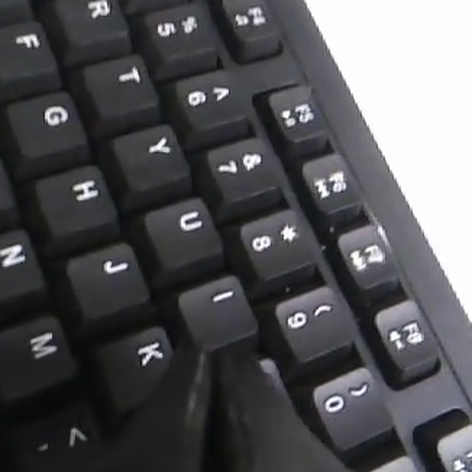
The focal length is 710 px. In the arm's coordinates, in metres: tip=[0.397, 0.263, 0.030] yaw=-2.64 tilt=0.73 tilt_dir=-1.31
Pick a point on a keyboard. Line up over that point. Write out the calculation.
Keyboard: pixel (52, 152)
Where the gripper would land: (187, 447)
Gap right in the picture ~ -0.031 m
Gap up in the picture ~ 0.060 m
Picture right, in the arm's axes = (cos(yaw), sin(yaw)) = (cos(-2.64), sin(-2.64)) = (-0.877, -0.481)
Picture up, in the arm's axes = (-sin(yaw), cos(yaw)) = (0.481, -0.877)
Move = gap right * picture right + gap up * picture up = -0.031 * (-0.877, -0.481) + 0.060 * (0.481, -0.877) = (0.056, -0.038) m
New position = tip + move = (0.397, 0.263) + (0.056, -0.038) = (0.453, 0.225) m
Distance to move = sqrt(0.056**2 + (-0.038)**2) = 0.068 m
Lined up already (within 0.02 m)? 0.068 >= 0.02, so no
